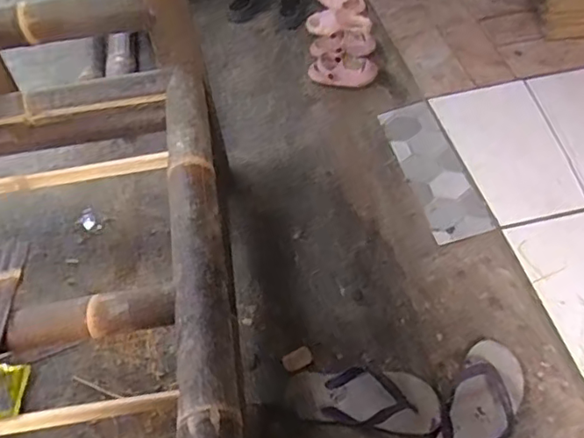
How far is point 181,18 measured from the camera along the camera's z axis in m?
0.94

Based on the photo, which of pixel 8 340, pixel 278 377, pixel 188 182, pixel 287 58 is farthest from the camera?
pixel 287 58

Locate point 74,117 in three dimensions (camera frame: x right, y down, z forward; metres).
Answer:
(-0.402, -0.188, 1.050)

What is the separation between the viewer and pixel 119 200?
1.23 metres

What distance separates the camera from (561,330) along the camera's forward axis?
91.8cm

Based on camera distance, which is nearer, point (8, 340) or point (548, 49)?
point (8, 340)

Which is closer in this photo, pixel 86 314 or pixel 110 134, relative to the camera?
pixel 86 314

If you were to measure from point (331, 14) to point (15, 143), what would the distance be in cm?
82.6

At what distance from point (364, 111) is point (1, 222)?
0.84 metres

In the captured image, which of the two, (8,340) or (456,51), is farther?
(456,51)

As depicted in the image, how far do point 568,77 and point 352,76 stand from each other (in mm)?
461

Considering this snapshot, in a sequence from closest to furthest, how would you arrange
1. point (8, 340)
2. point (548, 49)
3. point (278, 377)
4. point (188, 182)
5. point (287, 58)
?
1. point (8, 340)
2. point (188, 182)
3. point (278, 377)
4. point (548, 49)
5. point (287, 58)

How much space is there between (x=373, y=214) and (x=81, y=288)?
1.990 feet

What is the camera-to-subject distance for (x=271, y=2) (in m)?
1.54

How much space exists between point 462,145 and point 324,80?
37.7cm

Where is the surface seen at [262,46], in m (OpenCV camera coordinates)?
(-0.080, -0.469, 1.542)

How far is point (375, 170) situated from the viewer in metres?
1.22

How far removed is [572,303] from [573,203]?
0.704 feet

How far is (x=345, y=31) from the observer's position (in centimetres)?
141.3

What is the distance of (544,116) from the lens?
116.4cm

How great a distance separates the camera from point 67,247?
3.861ft

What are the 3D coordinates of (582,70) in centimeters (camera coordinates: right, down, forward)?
(60.8, -31.1, 118.5)

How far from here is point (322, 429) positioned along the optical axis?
0.90 m
